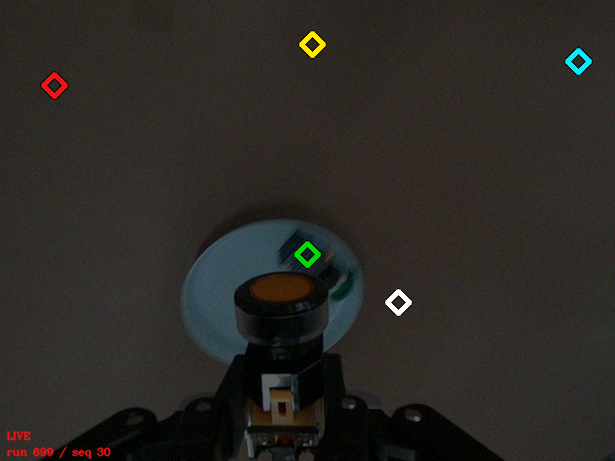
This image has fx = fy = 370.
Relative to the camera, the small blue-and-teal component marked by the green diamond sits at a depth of 36.0 cm.
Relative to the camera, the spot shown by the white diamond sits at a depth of 44.0 cm.
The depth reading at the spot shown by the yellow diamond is 30.5 cm.
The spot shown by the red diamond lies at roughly 28.8 cm from the camera.
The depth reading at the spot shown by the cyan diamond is 34.9 cm.
